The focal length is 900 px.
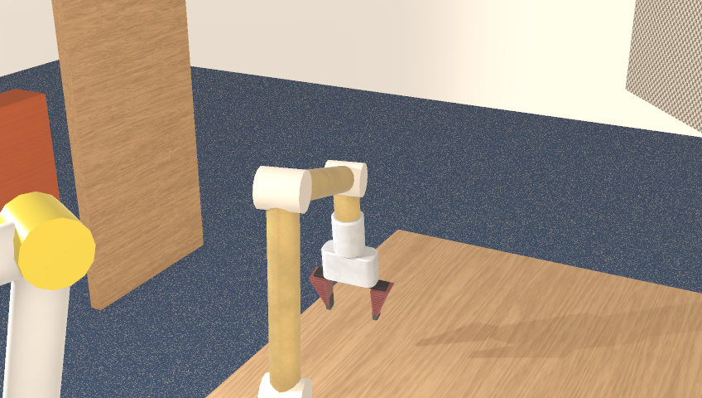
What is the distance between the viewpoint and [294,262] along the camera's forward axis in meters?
1.138

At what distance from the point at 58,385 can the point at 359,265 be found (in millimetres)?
666

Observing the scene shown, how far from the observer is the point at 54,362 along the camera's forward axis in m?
0.889

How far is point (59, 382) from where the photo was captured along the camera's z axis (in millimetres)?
907

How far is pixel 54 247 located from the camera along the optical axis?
836mm

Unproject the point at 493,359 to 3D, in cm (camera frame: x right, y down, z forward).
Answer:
(26.3, 29.5, 164.9)

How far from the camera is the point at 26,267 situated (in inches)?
32.54

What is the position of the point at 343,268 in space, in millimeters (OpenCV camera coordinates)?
(-13, 116, 1508)

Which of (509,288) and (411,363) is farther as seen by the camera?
(509,288)

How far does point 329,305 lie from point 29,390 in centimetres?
75.4

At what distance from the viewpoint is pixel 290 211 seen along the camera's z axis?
1.108m

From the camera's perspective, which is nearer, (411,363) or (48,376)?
(48,376)

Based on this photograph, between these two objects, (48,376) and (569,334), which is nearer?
(48,376)

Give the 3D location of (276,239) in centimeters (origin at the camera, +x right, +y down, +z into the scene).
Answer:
(-9.4, 5.0, 112.2)

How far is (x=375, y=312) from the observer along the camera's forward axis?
154.8 cm

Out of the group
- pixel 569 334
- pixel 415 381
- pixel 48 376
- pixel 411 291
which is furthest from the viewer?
pixel 411 291

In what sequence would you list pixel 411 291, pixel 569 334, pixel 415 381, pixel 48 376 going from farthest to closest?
1. pixel 411 291
2. pixel 569 334
3. pixel 415 381
4. pixel 48 376

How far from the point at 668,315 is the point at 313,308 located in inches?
28.06

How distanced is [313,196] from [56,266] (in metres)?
0.425

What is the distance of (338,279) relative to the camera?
1.526m

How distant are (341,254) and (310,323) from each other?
0.330 metres

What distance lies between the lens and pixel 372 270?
4.906 ft

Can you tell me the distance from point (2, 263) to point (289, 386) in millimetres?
476
